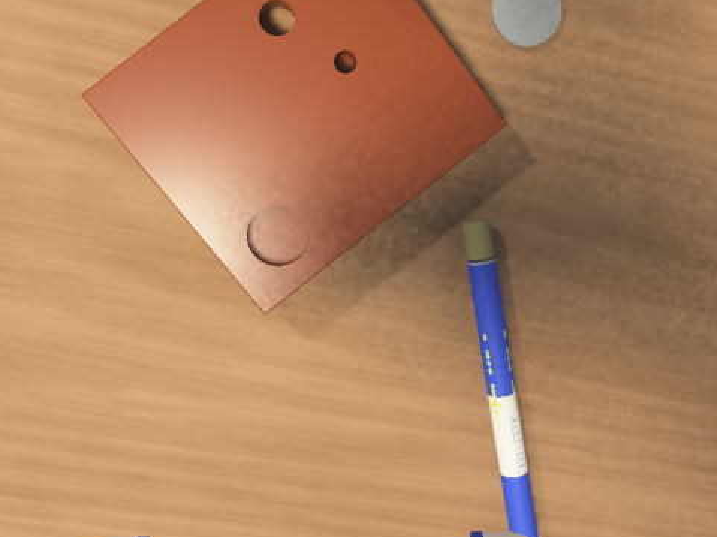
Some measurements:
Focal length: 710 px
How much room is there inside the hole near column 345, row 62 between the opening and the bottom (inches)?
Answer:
approx. 0.5 in
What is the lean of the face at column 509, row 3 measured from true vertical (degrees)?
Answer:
approx. 90°
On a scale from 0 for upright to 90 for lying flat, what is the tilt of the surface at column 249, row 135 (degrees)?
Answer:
approx. 90°
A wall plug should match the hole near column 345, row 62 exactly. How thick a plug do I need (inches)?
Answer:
approx. 0.3 in
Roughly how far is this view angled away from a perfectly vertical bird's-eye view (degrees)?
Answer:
approx. 12°
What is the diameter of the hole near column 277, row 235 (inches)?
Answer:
approx. 0.7 in
